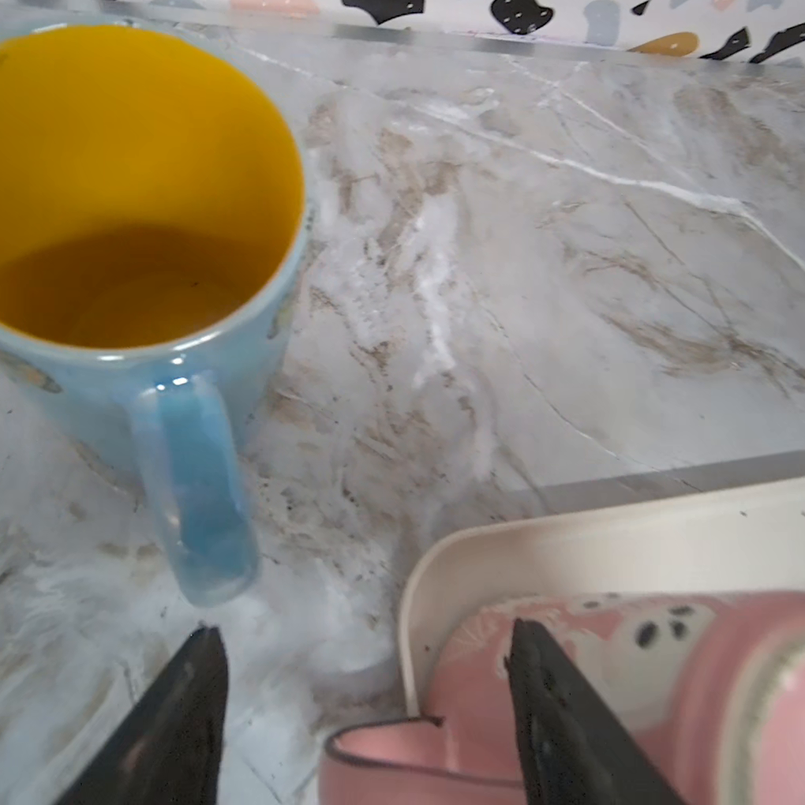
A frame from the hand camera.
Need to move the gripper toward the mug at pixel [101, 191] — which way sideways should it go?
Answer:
left
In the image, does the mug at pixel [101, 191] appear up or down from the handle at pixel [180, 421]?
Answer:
up
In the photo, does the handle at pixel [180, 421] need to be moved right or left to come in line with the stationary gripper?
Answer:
right
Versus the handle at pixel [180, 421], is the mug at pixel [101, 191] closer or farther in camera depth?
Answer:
farther
